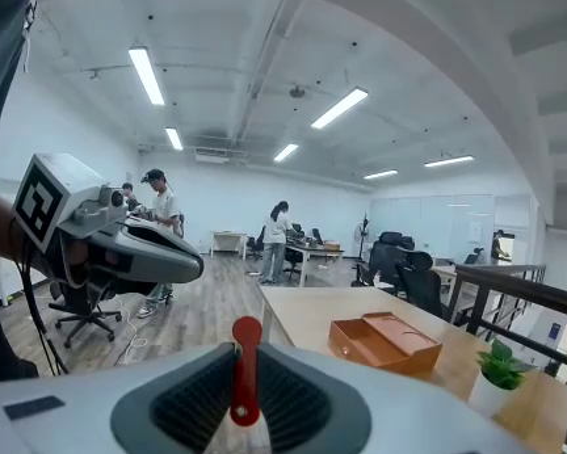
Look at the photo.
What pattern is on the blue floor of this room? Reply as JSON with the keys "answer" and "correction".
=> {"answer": null, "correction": "The floor isn't blue; it is greyish-brown with a wood-plank look."}
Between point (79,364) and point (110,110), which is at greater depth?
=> point (110,110)
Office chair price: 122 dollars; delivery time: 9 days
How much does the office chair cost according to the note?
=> The office chair costs 122 dollars.
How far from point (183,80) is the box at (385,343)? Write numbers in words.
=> four hundred fifteen centimetres
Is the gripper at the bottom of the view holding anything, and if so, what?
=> It seems to be holding a slim red object with rounded ends between its dark ribbed fingers.
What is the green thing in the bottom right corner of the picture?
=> A small potted plant
